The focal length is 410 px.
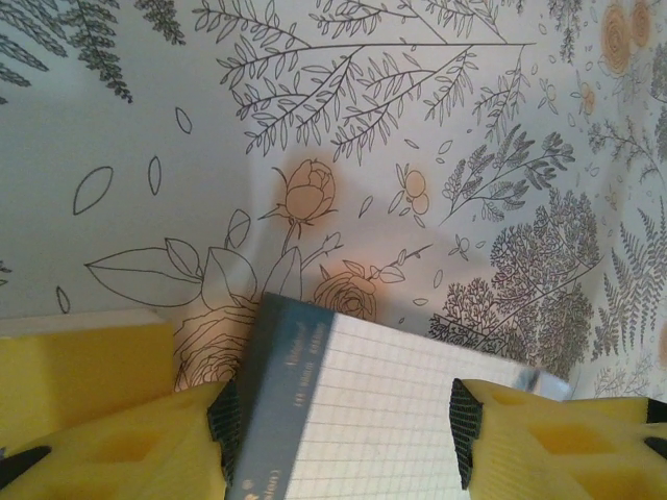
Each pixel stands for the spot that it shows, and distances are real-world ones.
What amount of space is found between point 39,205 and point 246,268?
4.8cm

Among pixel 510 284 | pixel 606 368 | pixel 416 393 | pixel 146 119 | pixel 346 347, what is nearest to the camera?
pixel 146 119

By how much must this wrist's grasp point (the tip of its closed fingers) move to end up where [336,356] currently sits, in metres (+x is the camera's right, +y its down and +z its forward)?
(-0.002, -0.005, 0.019)

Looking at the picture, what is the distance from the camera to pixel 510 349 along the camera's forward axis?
18.9 centimetres

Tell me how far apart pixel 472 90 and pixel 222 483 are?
6.27 inches

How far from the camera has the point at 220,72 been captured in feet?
0.340

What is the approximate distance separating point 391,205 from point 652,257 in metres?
0.262

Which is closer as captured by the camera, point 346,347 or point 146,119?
point 146,119

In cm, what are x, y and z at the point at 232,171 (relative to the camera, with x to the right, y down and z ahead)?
(-2.7, -2.1, 10.7)

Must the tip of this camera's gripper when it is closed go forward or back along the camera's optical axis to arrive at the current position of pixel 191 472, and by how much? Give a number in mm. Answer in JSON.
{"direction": "back", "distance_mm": 27}

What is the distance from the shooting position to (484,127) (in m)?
0.169

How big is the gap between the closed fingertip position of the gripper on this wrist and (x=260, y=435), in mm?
24

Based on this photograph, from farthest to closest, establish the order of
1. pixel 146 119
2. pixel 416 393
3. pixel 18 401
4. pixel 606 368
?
pixel 606 368, pixel 416 393, pixel 146 119, pixel 18 401

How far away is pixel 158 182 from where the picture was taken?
96 millimetres

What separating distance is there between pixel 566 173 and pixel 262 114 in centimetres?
17.3

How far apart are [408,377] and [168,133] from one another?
3.96 inches

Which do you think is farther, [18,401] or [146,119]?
[146,119]

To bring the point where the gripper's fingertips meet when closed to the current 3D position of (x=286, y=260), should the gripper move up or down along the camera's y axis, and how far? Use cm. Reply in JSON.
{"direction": "up", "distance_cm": 3.1}

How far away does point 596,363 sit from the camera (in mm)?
246

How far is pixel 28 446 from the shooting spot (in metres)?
0.064

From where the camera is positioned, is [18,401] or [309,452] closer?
[18,401]

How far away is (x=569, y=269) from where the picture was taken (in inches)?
8.62

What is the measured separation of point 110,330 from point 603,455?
0.087 metres

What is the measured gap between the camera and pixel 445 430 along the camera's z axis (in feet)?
0.485

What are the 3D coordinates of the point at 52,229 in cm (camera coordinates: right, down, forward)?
(-6.0, -0.4, 8.5)

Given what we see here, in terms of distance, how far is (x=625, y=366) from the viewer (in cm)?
27.4

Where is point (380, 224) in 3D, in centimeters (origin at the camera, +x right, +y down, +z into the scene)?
(1.5, -0.9, 13.8)
